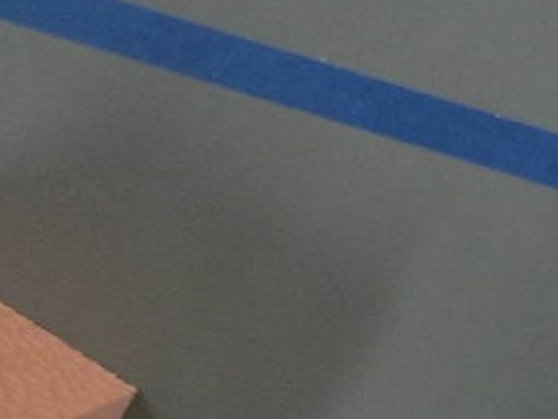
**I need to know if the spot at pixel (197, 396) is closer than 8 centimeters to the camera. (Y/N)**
N

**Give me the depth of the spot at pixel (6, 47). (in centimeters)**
18.0 centimeters

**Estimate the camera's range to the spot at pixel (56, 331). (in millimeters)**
176 millimeters

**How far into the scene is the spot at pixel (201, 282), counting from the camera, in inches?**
6.8 inches

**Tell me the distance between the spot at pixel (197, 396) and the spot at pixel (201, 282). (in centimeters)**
2.2 centimeters

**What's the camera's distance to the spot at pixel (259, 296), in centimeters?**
17.0 centimeters

